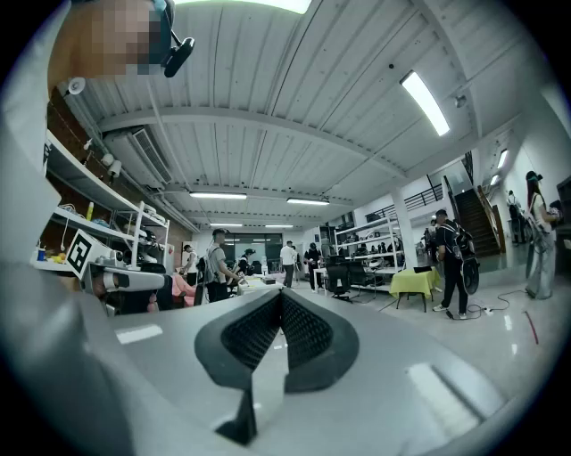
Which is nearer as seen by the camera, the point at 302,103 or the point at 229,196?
the point at 302,103

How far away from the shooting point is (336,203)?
13.886 feet

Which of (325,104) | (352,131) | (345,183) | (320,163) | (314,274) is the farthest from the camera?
(314,274)

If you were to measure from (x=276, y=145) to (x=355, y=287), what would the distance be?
14.688 ft

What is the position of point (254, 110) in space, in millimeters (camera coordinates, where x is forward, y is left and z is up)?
(1444, 380, 1510)

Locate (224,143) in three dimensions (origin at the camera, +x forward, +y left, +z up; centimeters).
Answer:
(194.5, 98.5, 135.9)

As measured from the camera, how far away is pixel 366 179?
3.16 metres

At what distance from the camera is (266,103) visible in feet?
4.46

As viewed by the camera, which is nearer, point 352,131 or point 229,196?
point 352,131

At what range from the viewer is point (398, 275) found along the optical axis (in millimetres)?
1953

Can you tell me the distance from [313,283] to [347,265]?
1.74 metres

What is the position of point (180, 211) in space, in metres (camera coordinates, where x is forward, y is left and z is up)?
(4.291, 3.812, 0.512)

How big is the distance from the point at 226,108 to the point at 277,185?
2179mm

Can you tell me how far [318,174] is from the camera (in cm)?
296.2

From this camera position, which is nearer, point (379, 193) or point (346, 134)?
point (346, 134)

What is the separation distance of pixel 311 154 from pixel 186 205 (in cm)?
413.3

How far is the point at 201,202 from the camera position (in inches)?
153.85

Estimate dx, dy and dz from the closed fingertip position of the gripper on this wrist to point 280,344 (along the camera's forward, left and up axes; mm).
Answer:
(1420, 35, -1612)

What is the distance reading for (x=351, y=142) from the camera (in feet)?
6.63

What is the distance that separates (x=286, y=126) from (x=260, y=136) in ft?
1.79

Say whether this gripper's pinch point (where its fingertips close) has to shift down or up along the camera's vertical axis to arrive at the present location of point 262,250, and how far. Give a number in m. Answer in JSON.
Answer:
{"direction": "down", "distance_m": 0.966}

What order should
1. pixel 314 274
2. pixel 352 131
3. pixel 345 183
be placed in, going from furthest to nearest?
pixel 314 274
pixel 345 183
pixel 352 131

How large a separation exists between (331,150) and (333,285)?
2792mm

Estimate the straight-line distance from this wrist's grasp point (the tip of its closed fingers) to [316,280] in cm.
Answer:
436.5

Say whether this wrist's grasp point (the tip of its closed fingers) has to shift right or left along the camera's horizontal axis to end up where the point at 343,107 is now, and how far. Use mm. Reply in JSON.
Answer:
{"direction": "right", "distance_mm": 824}

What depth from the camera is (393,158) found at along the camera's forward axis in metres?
2.32

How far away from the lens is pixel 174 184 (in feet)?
8.93
